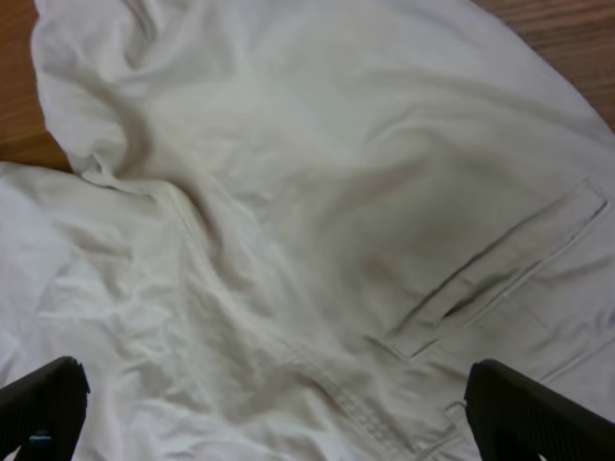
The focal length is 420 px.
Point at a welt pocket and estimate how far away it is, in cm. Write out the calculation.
Pixel: (545, 234)
Edge pixels: (396, 350), (598, 190)
Size in the image = sqrt((598 - 396)^2 + (350 - 190)^2) = 258 px
Physical size ≈ 14.9 cm
Distance from the camera = focal length * physical size / size in the image = 420 * 14.9 / 258 = 24.3 cm
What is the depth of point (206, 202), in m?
0.305
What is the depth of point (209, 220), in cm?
30.7
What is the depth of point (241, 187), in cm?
29.5
